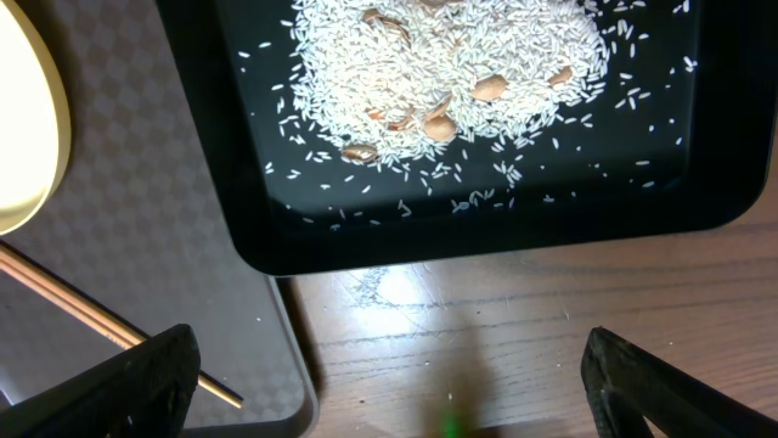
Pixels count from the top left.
> does the gripper need to shift left to line up with the black tray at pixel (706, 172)
(Y/N)
N
> how far forward must the claw go to be level with the black tray
The black tray is 13.2 cm ahead.
